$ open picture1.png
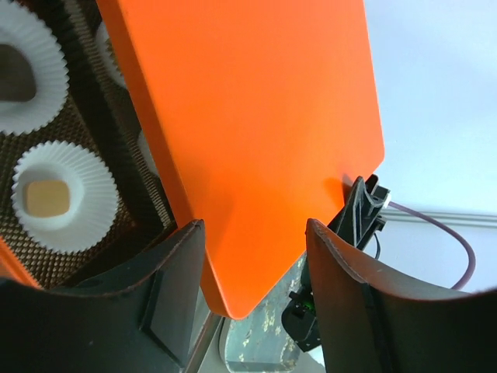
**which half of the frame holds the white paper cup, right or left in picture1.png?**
left

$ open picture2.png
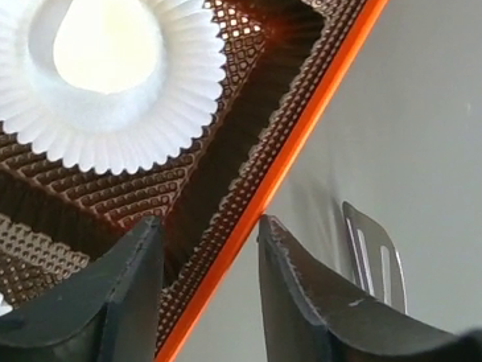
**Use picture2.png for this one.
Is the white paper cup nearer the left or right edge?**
left

